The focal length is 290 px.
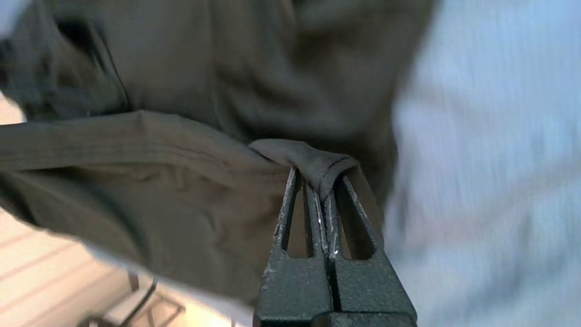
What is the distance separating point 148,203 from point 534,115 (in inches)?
11.15

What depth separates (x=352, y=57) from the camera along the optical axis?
0.558 ft

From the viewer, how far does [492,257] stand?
18.5 centimetres

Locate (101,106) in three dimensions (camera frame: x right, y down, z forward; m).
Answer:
(-0.174, -0.054, 0.266)

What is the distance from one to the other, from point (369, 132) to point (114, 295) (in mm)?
1655

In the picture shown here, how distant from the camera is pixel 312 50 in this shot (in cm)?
17.7

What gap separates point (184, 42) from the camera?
0.212m

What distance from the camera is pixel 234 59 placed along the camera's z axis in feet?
0.657

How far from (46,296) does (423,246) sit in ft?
4.844

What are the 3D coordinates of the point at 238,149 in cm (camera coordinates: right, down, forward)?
(-3.5, -1.0, 19.2)

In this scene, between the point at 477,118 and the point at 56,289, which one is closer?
the point at 477,118

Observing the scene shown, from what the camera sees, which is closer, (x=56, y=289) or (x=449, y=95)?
(x=449, y=95)

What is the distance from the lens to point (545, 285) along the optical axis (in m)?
0.172

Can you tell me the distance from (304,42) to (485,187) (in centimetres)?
14.0

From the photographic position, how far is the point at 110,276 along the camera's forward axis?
4.483 feet

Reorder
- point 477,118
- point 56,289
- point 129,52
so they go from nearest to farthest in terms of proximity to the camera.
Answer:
1. point 477,118
2. point 129,52
3. point 56,289

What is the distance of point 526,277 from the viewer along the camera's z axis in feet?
0.578

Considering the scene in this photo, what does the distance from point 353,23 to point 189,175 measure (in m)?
0.157

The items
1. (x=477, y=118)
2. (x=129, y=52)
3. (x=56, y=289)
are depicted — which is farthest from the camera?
(x=56, y=289)

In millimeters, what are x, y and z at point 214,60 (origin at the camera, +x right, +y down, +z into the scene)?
(-55, -74, 207)

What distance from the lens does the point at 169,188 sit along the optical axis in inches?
9.57

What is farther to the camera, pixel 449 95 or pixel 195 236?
pixel 195 236
